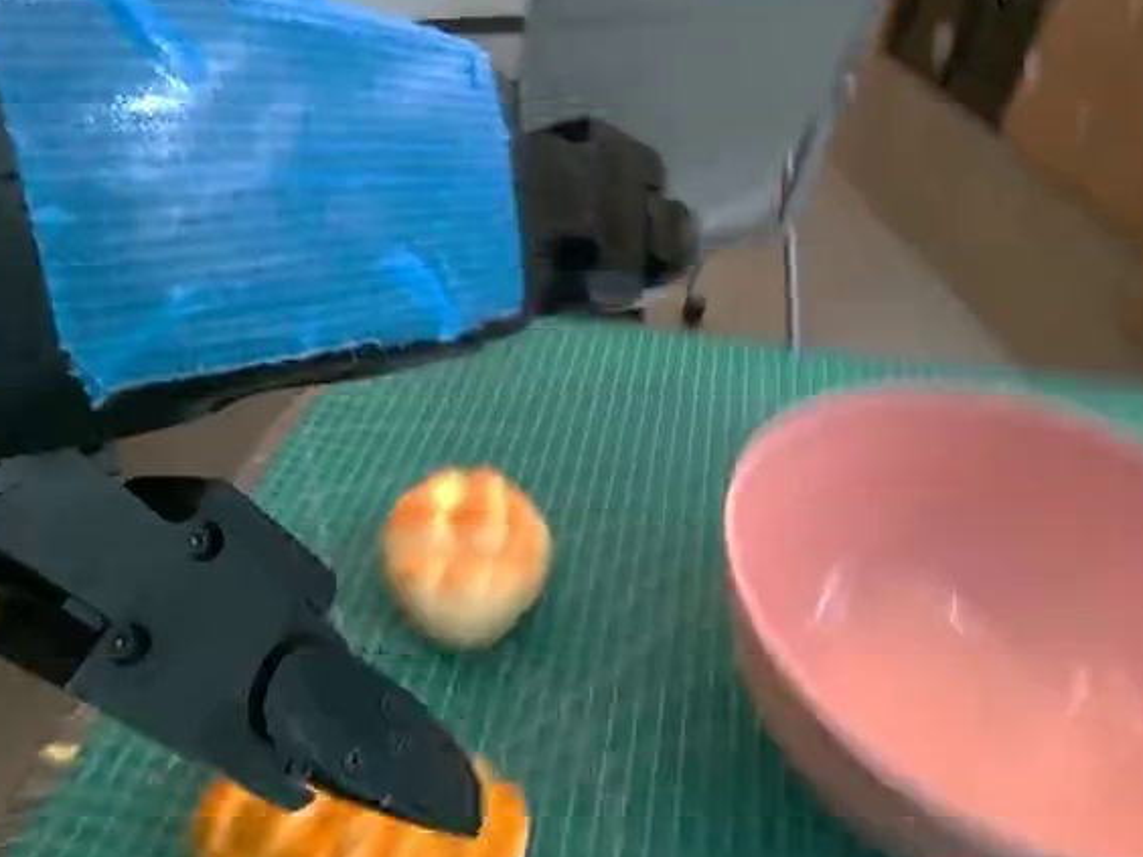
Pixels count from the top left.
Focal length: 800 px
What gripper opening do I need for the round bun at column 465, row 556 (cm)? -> Roughly 7.4 centimeters
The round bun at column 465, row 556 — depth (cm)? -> Roughly 33.0 centimeters
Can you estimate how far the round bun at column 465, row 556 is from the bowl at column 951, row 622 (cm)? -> Roughly 20.8 centimeters
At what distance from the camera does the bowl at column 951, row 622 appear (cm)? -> Roughly 33.6 centimeters
